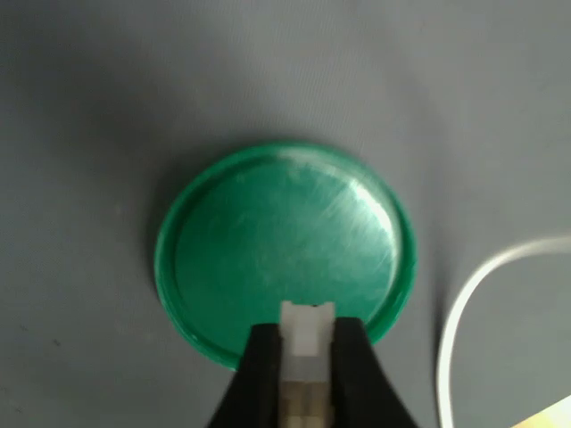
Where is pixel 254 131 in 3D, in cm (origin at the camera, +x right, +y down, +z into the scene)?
(-1.0, -2.6, 16.9)

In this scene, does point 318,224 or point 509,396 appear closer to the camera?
point 318,224

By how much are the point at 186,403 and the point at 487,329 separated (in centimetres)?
11.5

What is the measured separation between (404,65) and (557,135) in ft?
0.181

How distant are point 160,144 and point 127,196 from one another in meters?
0.021

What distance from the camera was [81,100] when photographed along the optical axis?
164 millimetres

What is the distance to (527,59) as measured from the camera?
166mm

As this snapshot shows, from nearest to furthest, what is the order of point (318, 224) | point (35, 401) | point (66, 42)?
point (66, 42), point (318, 224), point (35, 401)

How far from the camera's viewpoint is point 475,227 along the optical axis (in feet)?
0.605

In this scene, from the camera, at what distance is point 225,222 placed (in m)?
0.176

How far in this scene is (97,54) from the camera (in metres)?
0.159

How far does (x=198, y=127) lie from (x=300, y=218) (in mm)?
44

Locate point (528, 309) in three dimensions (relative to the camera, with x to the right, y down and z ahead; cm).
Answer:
(8.7, 3.5, 19.7)

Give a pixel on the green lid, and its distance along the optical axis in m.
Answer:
(285, 242), 0.180 m

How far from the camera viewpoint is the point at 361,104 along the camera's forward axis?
0.551ft

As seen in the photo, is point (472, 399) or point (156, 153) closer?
point (156, 153)

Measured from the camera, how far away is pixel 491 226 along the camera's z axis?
0.606ft

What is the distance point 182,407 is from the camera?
8.10 inches

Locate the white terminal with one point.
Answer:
(306,328)
